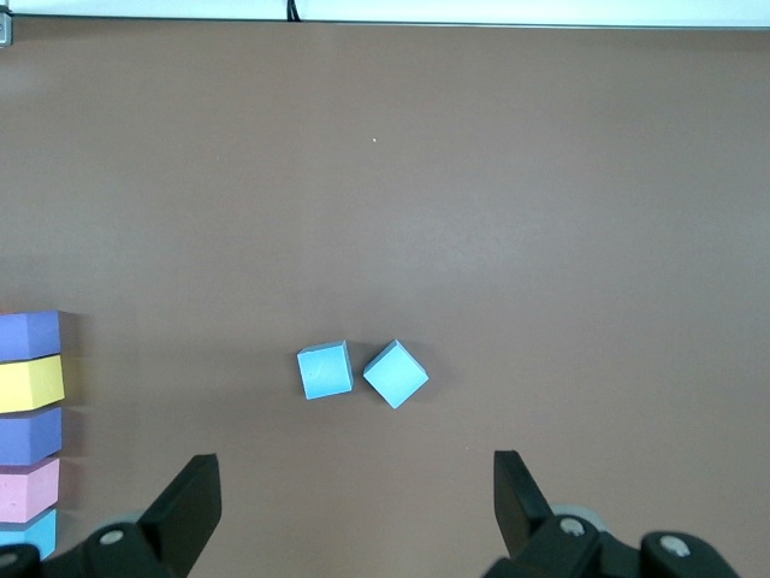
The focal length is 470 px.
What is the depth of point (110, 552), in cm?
9.8
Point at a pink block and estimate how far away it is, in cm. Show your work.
Pixel: (28, 487)
Opposite edges: (30, 466), (30, 519)
Apparent size = 519 - 466 = 53 px
Physical size ~ 6.9 cm
Depth = focal length * physical size / apparent size = 470 * 6.9 / 53 = 61.2 cm
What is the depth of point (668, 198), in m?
0.644
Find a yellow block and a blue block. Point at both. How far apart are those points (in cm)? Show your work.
Yellow block: at (30, 384), depth ~ 59.6 cm
Blue block: at (394, 372), depth ~ 60.4 cm
Gap in the image plane ~ 47.0 cm
Depth gap = 60.4 - 59.6 = 0.8 cm
Total distance = sqrt(gap in the image plane**2 + depth gap**2) = sqrt(47.0**2 + 0.8**2) = 47.0 cm
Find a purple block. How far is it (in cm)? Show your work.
Pixel: (28, 334)
Opposite edges: (27, 312), (31, 359)
Apparent size = sqrt((31 - 27)**2 + (359 - 312)**2) = 47 px
Physical size ~ 6.1 cm
Depth = focal length * physical size / apparent size = 470 * 6.1 / 47 = 61.0 cm
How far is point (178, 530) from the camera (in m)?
0.119
